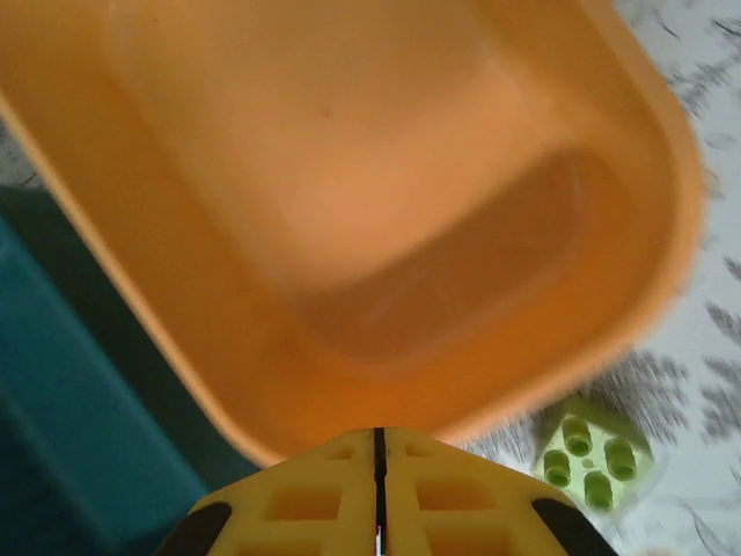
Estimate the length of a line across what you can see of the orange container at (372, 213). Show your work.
Physical size ≈ 19.0 cm
Edge pixels: (81, 231), (697, 231)
Size in pixels = 697 - 81 = 616 px
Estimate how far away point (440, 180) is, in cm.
18.3
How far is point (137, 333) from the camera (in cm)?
18.4
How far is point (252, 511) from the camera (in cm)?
6.0
